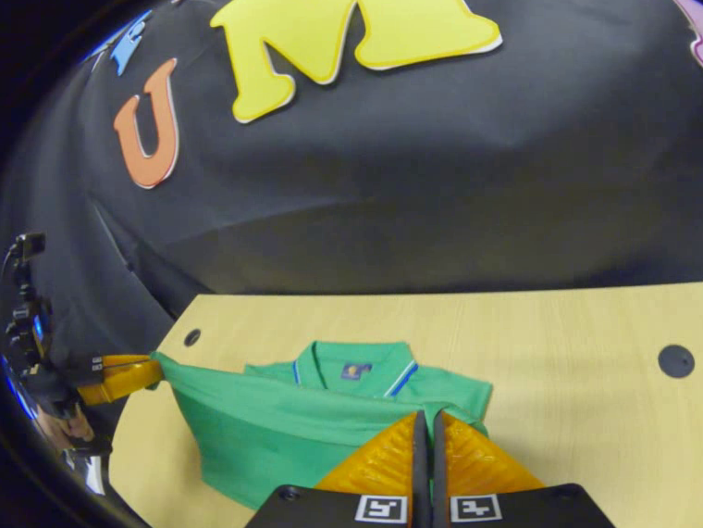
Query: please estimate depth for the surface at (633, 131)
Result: 16.5 centimeters
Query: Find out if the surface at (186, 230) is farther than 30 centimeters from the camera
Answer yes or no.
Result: Yes
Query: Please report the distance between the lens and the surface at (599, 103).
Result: 16.8 centimeters
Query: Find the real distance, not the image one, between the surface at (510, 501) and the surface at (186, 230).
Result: 65.6 centimeters
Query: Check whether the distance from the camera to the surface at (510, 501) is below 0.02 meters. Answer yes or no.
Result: No
